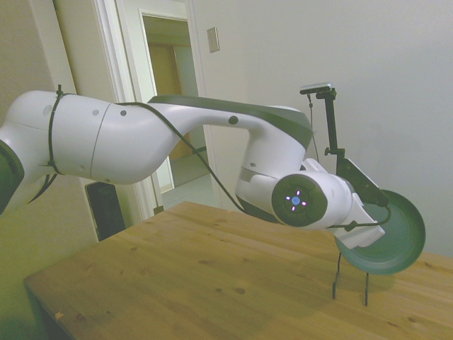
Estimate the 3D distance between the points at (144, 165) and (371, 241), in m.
0.39
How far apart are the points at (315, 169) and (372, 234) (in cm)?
14.6
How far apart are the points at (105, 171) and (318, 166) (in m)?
0.40
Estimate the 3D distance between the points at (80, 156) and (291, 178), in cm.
26.3
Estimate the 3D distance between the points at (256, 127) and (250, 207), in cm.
12.4
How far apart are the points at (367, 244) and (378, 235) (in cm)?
2.4
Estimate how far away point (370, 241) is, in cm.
46.2
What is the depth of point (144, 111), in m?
0.36
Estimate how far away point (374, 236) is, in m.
0.46
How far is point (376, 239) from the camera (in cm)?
46.1
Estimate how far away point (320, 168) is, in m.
0.55
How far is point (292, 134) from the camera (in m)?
0.41
